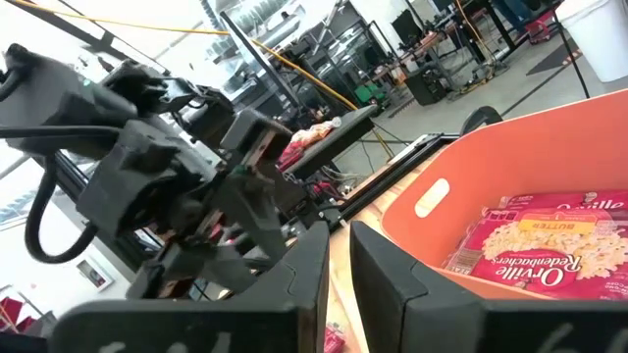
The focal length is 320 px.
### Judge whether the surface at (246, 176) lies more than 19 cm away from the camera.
Yep.

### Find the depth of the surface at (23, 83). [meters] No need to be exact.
0.21

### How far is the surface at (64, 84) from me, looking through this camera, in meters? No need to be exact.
0.21

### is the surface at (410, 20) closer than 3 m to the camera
Nope.

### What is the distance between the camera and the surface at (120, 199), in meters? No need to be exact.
0.21

